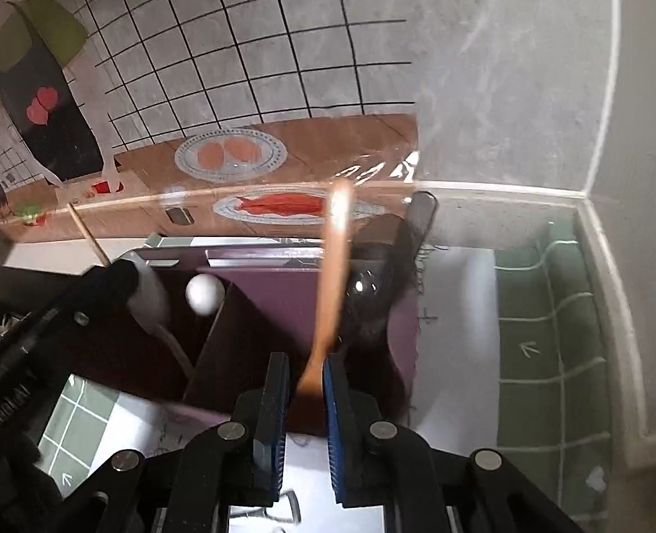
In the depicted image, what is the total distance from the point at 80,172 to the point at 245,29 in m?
0.30

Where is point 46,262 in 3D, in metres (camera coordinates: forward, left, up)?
(0.427, 0.457, 0.010)

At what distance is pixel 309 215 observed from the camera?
0.31 meters

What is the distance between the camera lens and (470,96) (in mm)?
204

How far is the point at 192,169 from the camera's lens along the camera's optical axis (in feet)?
1.01

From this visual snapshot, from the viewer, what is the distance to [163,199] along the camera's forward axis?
1.117 ft

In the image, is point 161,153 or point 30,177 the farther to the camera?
point 30,177

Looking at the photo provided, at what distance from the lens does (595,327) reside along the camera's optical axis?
17.4 centimetres

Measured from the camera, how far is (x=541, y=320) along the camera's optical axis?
0.731 ft

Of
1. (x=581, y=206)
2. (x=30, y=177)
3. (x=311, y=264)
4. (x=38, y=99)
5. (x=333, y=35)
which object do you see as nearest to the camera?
(x=311, y=264)

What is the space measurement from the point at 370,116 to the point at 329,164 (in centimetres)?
5.6

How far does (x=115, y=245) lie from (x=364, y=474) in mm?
448

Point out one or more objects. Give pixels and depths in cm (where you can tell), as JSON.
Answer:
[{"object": "purple utensil holder", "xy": [283, 299], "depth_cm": 17.9}, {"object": "white spoon", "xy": [205, 294], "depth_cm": 16.9}, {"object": "green checked mat", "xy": [547, 344], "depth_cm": 20.9}, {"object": "wooden spoon", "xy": [331, 282]}]

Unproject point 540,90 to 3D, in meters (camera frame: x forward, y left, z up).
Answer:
(0.182, -0.147, 0.121)

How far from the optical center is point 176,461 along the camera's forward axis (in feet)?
0.23

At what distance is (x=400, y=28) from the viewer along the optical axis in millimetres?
179

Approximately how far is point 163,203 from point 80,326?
0.26 metres

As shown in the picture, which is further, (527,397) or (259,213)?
(259,213)
